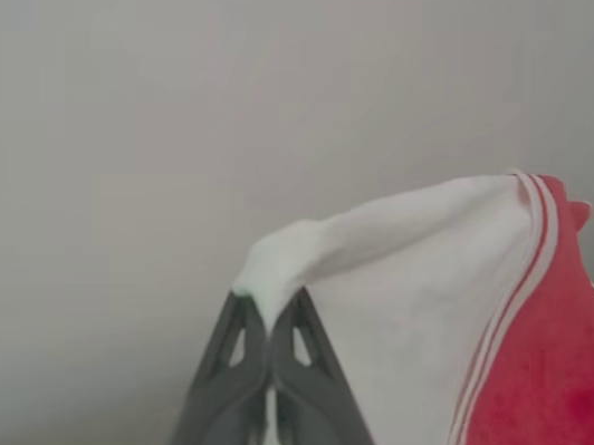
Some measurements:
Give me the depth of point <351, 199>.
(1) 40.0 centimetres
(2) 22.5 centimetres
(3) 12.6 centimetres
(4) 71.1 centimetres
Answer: 1
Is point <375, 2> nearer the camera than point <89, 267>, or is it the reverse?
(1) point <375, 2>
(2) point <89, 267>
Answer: 1
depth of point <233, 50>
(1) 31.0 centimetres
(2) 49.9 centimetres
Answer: 1
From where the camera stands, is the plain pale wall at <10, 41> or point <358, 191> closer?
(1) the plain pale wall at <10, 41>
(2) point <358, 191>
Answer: 1
